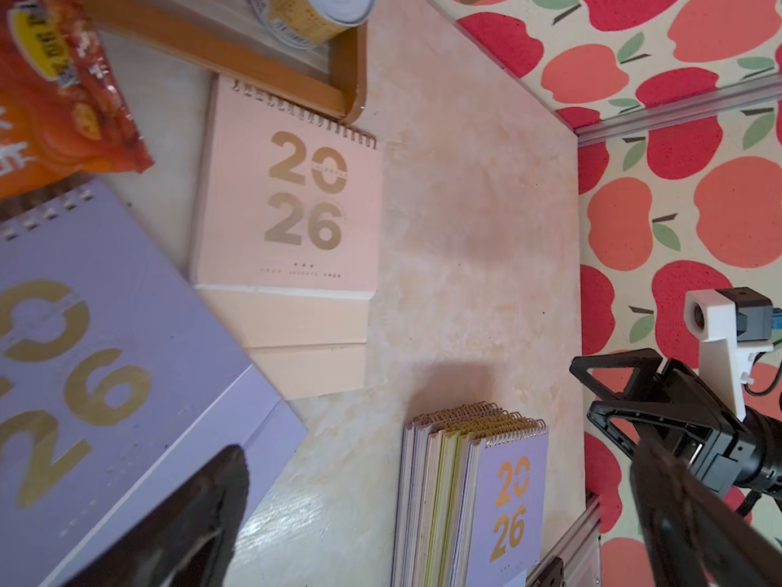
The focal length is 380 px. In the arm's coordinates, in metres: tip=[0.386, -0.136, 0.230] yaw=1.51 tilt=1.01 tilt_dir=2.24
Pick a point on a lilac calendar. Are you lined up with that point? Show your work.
Lilac calendar: at (74, 368)
Spot straight below the gripper: (172, 366)
Offset right in the image ≈ -0.044 m
Offset up in the image ≈ 0.004 m
Image right, in the arm's axes = (cos(yaw), sin(yaw)) = (cos(1.51), sin(1.51)) = (0.061, 0.998)
Image up, in the arm's axes = (-sin(yaw), cos(yaw)) = (-0.998, 0.061)
Move = offset right × image right + offset up × image up = -0.044 × (0.061, 0.998) + 0.004 × (-0.998, 0.061) = (-0.007, -0.044) m
Goal = tip + move = (0.386, -0.136) + (-0.007, -0.044) = (0.379, -0.180) m
Distance to move = √((-0.007)² + (-0.044)²) = 0.045 m
Lined up (within 0.02 m)? 0.045 ≥ 0.02, so no
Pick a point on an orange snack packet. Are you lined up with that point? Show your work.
Orange snack packet: at (13, 112)
Spot straight below the gripper: (172, 366)
Offset right in the image ≈ -0.077 m
Offset up in the image ≈ 0.115 m
Image right, in the arm's axes = (cos(yaw), sin(yaw)) = (cos(1.51), sin(1.51)) = (0.061, 0.998)
Image up, in the arm's axes = (-sin(yaw), cos(yaw)) = (-0.998, 0.061)
Move = offset right × image right + offset up × image up = -0.077 × (0.061, 0.998) + 0.115 × (-0.998, 0.061) = (-0.119, -0.070) m
Goal = tip + move = (0.386, -0.136) + (-0.119, -0.070) = (0.267, -0.206) m
Distance to move = √((-0.119)² + (-0.070)²) = 0.138 m
Lined up (within 0.02 m)? 0.138 ≥ 0.02, so no
